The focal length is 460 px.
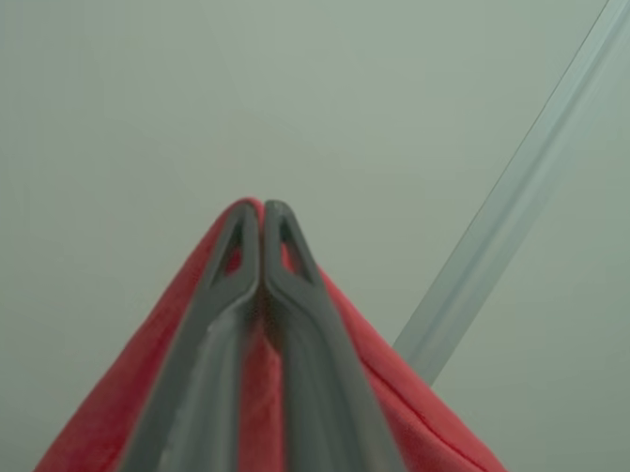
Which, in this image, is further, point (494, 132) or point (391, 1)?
point (494, 132)

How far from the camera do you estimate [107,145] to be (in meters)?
0.364

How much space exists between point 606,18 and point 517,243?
0.293 metres

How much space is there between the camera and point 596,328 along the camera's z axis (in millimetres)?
668

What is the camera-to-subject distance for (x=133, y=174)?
0.378 meters

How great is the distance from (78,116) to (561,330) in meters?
0.622

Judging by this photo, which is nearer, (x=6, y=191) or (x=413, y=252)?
(x=6, y=191)

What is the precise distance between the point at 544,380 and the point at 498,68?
0.399m

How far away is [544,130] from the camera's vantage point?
565 millimetres

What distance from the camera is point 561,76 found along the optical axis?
0.555 metres

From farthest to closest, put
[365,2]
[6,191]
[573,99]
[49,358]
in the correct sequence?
[573,99]
[365,2]
[49,358]
[6,191]

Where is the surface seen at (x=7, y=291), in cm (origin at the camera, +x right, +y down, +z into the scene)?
(-25.8, 4.8, 35.5)

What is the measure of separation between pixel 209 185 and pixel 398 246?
0.216 metres

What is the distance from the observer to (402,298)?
526 millimetres

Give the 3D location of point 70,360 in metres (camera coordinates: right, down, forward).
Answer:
(-0.216, 0.112, 0.389)

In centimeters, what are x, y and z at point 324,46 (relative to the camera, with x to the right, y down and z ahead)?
(0.9, -18.1, 42.8)

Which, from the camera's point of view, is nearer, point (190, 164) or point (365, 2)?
point (190, 164)

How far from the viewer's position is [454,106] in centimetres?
50.3

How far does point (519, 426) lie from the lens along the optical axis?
0.644 metres

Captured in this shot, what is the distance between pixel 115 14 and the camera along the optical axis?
1.129 feet

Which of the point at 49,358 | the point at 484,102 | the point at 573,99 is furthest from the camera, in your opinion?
the point at 573,99

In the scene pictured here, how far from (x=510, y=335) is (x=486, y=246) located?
4.79 inches

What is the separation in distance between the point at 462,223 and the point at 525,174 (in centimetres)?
10.3
